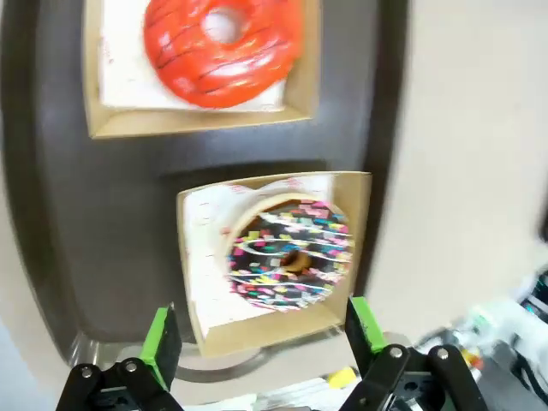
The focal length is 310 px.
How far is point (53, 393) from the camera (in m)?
0.239
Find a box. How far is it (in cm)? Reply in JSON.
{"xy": [107, 123], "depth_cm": 17.1}
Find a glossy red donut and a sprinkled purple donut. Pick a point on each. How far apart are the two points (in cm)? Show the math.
Glossy red donut: pixel (210, 73), depth ≈ 15.7 cm
Sprinkled purple donut: pixel (303, 230), depth ≈ 21.6 cm
Difference across the image ≈ 10.5 cm
Depth difference = 21.6 - 15.7 = 5.9 cm
Straight-line distance = sqrt(difference across the image^2 + depth difference^2) = sqrt(10.5^2 + 5.9^2) = 12.0 cm
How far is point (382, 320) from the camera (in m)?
0.363
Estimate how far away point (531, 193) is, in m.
0.424
